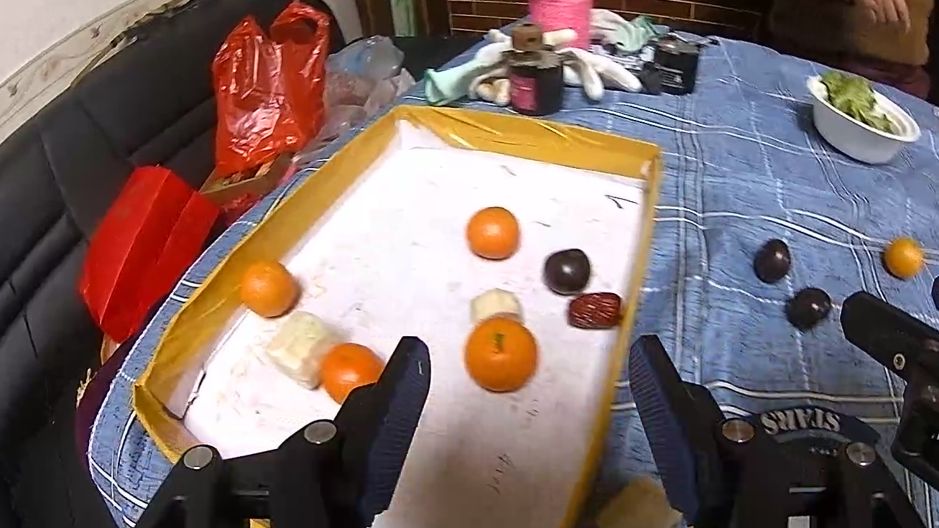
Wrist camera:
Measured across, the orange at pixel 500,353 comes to 35 millimeters.
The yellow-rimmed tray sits 294 millimeters from the camera.
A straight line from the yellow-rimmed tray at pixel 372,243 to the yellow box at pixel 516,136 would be 142 millimeters long.
